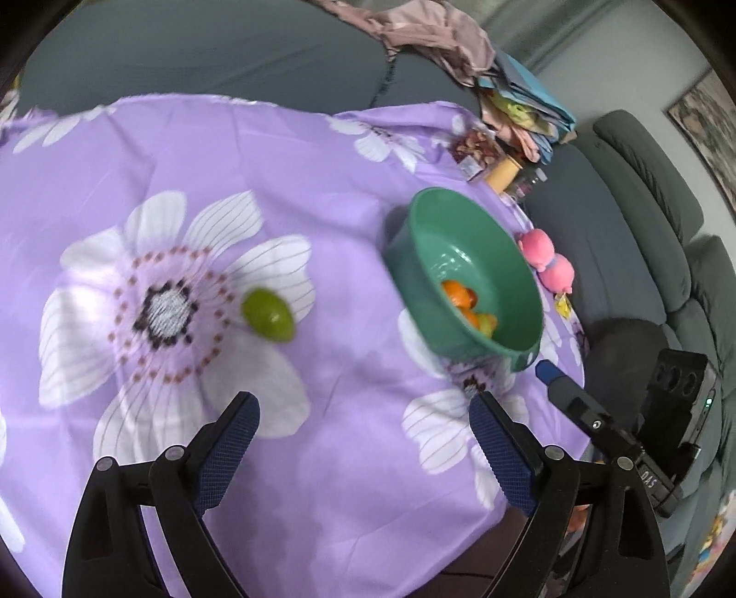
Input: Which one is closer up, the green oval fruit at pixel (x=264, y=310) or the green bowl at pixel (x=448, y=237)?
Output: the green oval fruit
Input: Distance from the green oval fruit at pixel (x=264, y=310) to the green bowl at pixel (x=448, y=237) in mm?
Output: about 264 millimetres
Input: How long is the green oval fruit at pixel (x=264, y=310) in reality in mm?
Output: about 46 millimetres
